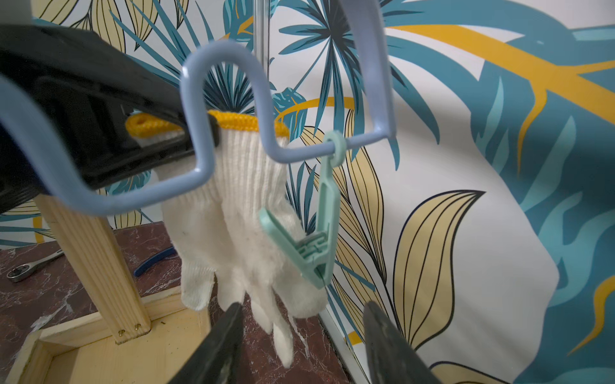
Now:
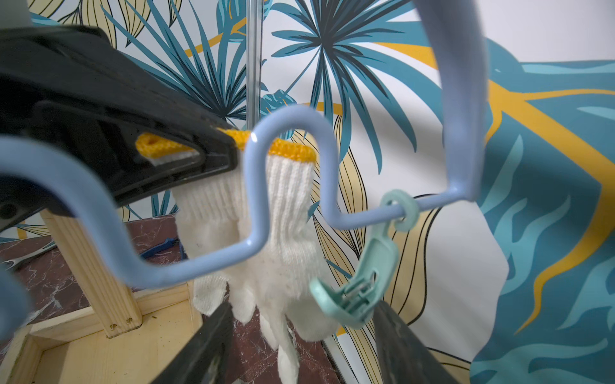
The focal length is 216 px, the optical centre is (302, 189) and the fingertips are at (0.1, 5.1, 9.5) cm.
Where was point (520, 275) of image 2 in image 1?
[574, 284]
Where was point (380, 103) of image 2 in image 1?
[396, 93]
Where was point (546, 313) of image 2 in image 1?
[611, 330]
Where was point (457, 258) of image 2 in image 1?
[492, 263]
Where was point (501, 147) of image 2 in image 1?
[546, 132]
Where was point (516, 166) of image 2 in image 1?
[567, 154]
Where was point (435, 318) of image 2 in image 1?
[461, 332]
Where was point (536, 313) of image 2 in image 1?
[598, 330]
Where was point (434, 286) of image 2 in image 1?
[463, 296]
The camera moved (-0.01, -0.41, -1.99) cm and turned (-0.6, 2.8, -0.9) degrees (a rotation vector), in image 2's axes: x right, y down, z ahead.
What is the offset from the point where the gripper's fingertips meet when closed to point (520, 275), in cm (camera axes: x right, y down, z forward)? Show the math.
Match in image 1: (574, 284)
Lens distortion: small
With the camera's turn undone = (574, 284) rotated by (0.6, -2.8, 0.9) degrees = (546, 280)
Disparity in x = 546 − 520 = 26 px
Pixels from centre = 546 − 302 = 244 px
Depth = (focal length × move right − pixels from centre × move ahead) ÷ disparity = (216 × (-0.01) − 244 × (-1.99)) ÷ 26 = (-2.16 − (-485.56)) ÷ 26 = 483.4 ÷ 26 = 18.6 cm
Right of the camera ≈ 18.8 cm
Down from the camera ≈ 7.0 cm
From the fingertips = (right, down, depth) − fingertips = (18.8, 7.0, 18.6) − (0.1, 5.1, 9.5) = (18.7, 1.9, 9.1) cm
Would closing now pinch that exact spot? no
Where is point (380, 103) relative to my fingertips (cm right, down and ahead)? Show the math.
Match in image 1: (396, 93)
Lens distortion: small
With the camera's turn undone = (396, 93) rotated by (0.6, -2.8, 0.9) degrees = (386, 94)
Disparity in y = 94 − 103 = -9 px, too small to triangulate
Depth ≈ 28.7 cm
Right of the camera ≈ 10.3 cm
Down from the camera ≈ -10.5 cm
From the fingertips = (right, down, depth) − fingertips = (10.3, -10.5, 28.7) − (0.1, 5.1, 9.5) = (10.2, -15.6, 19.2) cm
Would closing now pinch that exact spot? no
